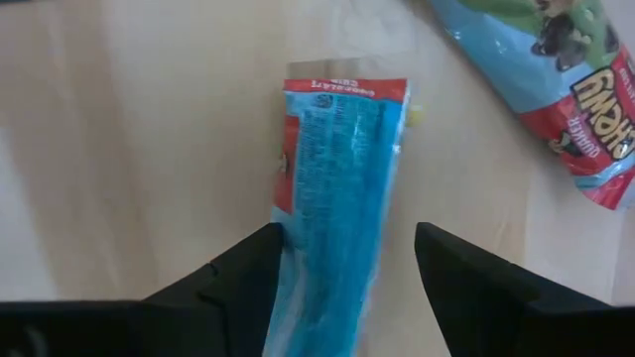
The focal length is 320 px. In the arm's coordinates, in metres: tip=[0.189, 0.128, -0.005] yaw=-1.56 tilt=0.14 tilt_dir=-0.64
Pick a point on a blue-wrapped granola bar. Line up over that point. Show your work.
Blue-wrapped granola bar: pixel (337, 169)
Spot straight below the gripper: (348, 234)
Gap right in the picture ≈ -0.005 m
Gap up in the picture ≈ 0.024 m
Picture right, in the arm's axes = (cos(yaw), sin(yaw)) = (cos(-1.56), sin(-1.56)) = (0.011, -1.000)
Picture up, in the arm's axes = (-sin(yaw), cos(yaw)) = (1.000, 0.011)
Move = gap right × picture right + gap up × picture up = -0.005 × (0.011, -1.000) + 0.024 × (1.000, 0.011) = (0.024, 0.005) m
Target = tip + move = (0.189, 0.128) + (0.024, 0.005) = (0.213, 0.133) m
Distance to move = √(0.024² + 0.005²) = 0.025 m
Lined up to begin with (within 0.02 m)? 0.025 ≥ 0.02, so no
